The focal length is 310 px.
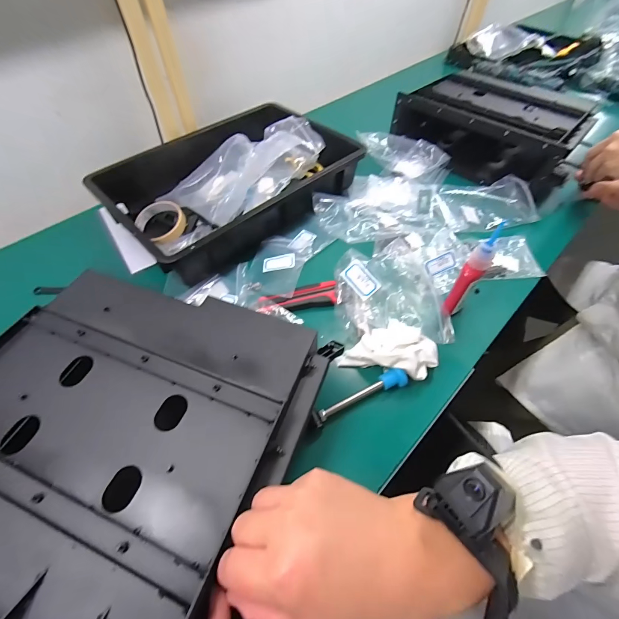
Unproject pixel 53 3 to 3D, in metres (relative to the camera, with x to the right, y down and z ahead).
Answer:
(-0.345, -0.412, 0.414)

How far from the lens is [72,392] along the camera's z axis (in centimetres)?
29.9

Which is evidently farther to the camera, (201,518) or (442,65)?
(442,65)

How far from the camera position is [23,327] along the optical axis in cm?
33.8

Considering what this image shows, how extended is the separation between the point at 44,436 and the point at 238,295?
0.895ft

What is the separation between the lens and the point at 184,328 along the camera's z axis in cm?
34.0

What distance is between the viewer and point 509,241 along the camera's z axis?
550mm

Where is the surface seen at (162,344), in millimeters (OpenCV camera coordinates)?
(-157, 37, 329)

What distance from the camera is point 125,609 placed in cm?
21.2

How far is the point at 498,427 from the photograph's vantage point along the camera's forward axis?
55.9 centimetres

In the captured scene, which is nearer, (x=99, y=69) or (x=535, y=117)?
(x=99, y=69)

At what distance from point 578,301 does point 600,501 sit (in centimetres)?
67.5

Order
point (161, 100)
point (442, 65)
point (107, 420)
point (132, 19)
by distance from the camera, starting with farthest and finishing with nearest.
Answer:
1. point (442, 65)
2. point (161, 100)
3. point (132, 19)
4. point (107, 420)

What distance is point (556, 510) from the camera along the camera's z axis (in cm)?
21.5

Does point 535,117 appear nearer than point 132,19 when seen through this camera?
No

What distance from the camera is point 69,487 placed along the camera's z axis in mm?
256

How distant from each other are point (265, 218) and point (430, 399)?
38.9 cm

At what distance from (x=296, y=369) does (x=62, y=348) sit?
0.816 ft

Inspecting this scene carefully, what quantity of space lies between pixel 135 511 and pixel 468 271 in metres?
0.432

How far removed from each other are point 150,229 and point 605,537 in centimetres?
68.3

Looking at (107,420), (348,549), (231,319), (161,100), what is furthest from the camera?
(161,100)

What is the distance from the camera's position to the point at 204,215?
20.39 inches

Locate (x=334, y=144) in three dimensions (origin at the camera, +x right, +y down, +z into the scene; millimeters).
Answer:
(52, -337, 627)
